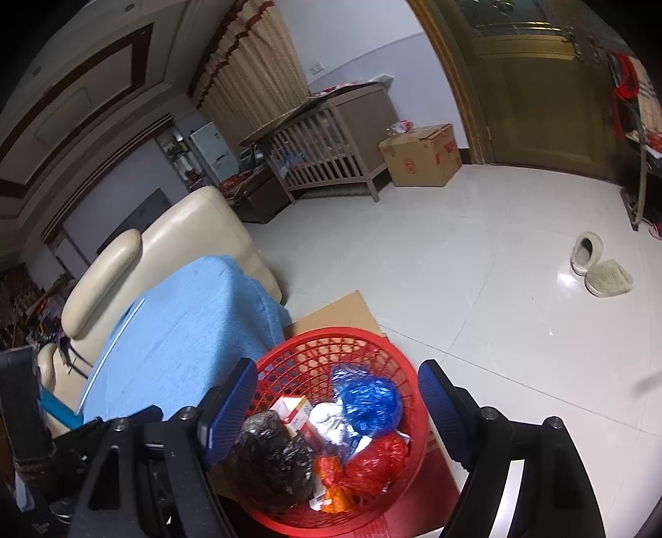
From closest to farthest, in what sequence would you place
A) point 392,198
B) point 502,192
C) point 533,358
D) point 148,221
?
point 533,358
point 502,192
point 392,198
point 148,221

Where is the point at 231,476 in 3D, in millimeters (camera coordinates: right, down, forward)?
(-117, 208, 214)

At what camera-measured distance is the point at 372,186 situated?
1779 mm

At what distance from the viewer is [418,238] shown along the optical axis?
1.32 meters

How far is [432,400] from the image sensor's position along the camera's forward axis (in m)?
0.10

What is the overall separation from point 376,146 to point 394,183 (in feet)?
1.09

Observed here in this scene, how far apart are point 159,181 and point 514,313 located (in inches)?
199.38

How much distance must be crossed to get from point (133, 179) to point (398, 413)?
199.03 inches

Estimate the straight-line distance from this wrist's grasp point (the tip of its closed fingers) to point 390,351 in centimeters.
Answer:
13.9

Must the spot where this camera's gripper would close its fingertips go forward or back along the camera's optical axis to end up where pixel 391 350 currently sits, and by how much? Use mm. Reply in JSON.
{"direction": "forward", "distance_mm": 126}

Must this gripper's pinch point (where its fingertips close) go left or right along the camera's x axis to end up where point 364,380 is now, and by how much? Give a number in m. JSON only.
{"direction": "right", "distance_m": 0.032}

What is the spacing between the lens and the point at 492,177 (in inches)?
56.55

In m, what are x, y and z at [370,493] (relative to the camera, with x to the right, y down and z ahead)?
(0.034, 0.196, 0.190)

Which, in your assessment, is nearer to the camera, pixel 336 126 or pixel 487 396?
pixel 487 396

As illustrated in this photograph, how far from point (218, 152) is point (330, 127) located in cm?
321.6

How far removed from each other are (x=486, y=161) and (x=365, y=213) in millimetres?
1098

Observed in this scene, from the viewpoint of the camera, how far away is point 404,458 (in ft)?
0.71

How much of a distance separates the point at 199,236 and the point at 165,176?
4.07m

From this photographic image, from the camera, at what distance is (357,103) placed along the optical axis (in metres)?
1.47

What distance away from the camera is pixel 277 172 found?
2.43 m

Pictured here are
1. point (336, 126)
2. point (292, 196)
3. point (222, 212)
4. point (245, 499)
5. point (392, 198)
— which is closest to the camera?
point (245, 499)

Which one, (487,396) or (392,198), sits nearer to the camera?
(487,396)

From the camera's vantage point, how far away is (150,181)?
10.924 ft

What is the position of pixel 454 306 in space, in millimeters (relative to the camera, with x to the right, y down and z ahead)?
(475, 55, 931)

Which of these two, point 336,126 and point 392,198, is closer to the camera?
point 336,126

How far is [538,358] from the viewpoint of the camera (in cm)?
61.4

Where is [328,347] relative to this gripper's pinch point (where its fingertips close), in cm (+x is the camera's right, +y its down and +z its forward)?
(-0.9, 3.5, 19.5)
